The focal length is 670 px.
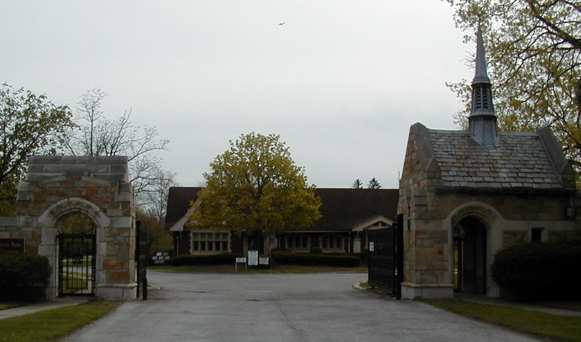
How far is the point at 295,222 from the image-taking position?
44.6m

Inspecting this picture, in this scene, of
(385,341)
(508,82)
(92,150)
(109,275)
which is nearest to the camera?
(385,341)

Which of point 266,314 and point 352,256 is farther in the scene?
point 352,256

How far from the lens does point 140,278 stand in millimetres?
20799

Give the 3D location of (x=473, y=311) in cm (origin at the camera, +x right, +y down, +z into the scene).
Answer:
(444, 341, 1637)

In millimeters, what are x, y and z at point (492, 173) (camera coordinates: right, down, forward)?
(6221, 73, 20759)

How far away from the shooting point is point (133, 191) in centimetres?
2045

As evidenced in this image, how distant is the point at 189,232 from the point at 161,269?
19.0ft

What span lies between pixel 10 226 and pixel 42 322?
7.00 meters

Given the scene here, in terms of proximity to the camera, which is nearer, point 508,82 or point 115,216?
point 115,216

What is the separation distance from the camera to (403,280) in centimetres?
2097

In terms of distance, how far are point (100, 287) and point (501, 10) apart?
1631 cm

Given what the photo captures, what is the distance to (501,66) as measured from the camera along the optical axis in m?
25.5

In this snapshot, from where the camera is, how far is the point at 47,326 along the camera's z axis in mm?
12931

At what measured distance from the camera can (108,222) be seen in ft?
64.3

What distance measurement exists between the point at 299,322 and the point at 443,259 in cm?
669

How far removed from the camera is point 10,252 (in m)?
18.5

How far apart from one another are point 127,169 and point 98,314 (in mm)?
5987

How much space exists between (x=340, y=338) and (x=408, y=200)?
28.3 ft

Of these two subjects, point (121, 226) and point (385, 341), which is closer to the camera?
point (385, 341)

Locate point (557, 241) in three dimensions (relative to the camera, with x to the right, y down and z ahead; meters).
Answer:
(7.56, 2.00, 19.10)

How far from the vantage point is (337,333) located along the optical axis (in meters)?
13.2

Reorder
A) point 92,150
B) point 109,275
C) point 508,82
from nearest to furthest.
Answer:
1. point 109,275
2. point 508,82
3. point 92,150
